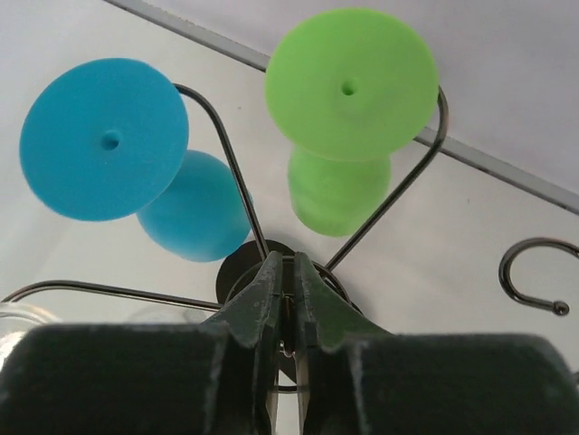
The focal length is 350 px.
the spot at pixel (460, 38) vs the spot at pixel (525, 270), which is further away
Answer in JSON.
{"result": "spot at pixel (525, 270)"}
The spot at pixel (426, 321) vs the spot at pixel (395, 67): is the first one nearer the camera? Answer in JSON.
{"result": false}
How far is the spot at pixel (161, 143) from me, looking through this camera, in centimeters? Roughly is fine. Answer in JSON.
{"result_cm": 15}
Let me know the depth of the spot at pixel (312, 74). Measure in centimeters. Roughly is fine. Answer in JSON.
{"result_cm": 15}
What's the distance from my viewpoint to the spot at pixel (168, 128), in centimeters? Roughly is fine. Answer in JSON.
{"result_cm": 15}
